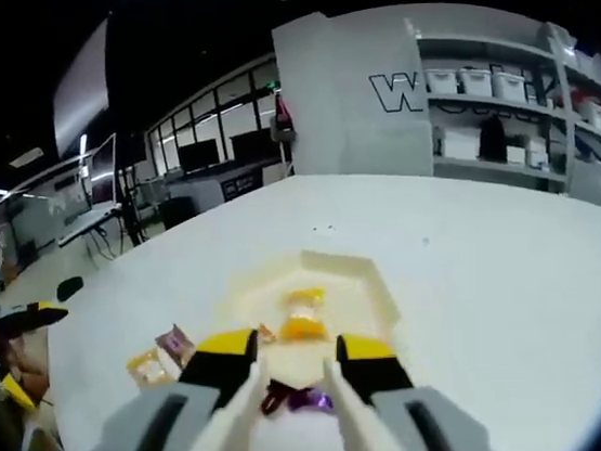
**The tray near column 375, row 282 or point column 482, row 206: which one is nearer the camera?**
Comparing how far the tray near column 375, row 282 and point column 482, row 206 are from the camera, the nearer is the tray near column 375, row 282.

**Determine whether point column 287, row 197 is located at a distance greater than 1 metre from the camera. Yes or no?**
No.

**Is point column 151, row 211 or is the purple wrapper near column 299, row 398 the farther one from the camera?**
Comparing point column 151, row 211 with the purple wrapper near column 299, row 398, the object at greater depth is point column 151, row 211.

**distance the yellow food near column 304, row 312 and the tray near column 375, row 282**
Measured in 3D, the distance from the yellow food near column 304, row 312 to the tray near column 375, row 282 is 0.094 metres.

**How far off is the yellow food near column 304, row 312 from whoever took this picture?**
The camera sees the yellow food near column 304, row 312 at a depth of 0.236 metres.

**is the yellow packet near column 151, row 366 closer than 0.3 metres to the camera
Yes or no?**
Yes.

**Kindly provide the distance between the yellow packet near column 151, row 366 and the purple wrapper near column 299, row 398.**
Going straight from the yellow packet near column 151, row 366 to the purple wrapper near column 299, row 398 covers 0.162 metres.

